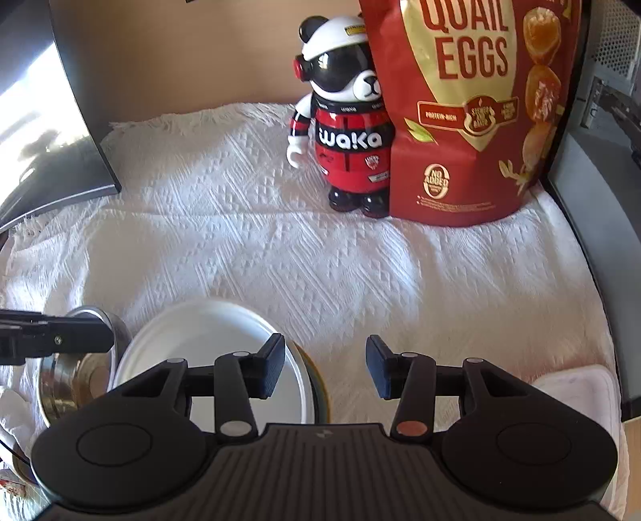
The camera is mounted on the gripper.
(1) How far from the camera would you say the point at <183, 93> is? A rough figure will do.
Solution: 15 inches
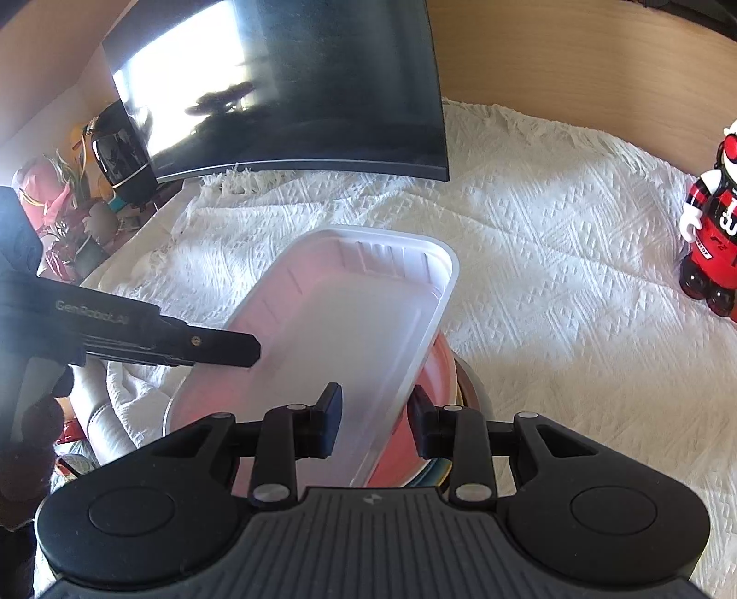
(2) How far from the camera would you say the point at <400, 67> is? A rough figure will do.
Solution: 11 inches
